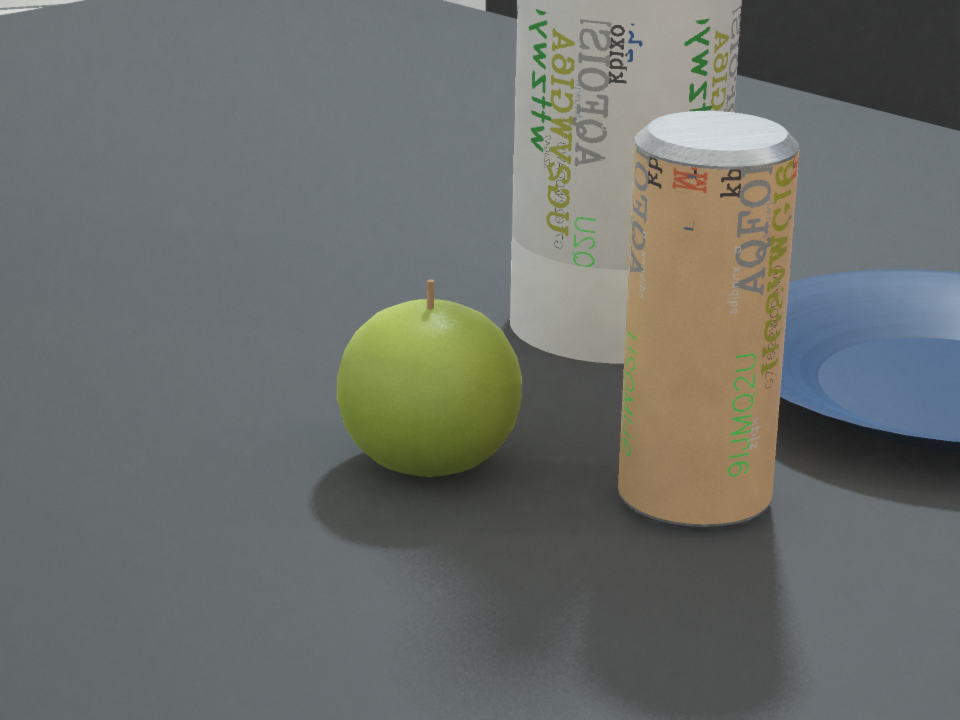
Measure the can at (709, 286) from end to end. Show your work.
Real span ~ 14.0 cm
Edges: (698, 531), (718, 111)
Span in the image = sqrt((718 - 698)**2 + (531 - 111)**2) = 420 px
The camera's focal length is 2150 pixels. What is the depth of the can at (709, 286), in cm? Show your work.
Distance = focal length * real span / span in the image = 2150 * 14.0 / 420 = 71.7 cm
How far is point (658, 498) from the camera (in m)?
0.723
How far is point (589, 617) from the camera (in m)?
0.672
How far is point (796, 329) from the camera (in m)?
0.870
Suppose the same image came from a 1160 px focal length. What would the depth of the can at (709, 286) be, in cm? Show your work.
Distance = focal length * real span / span in the image = 1160 * 14.0 / 420 = 38.7 cm
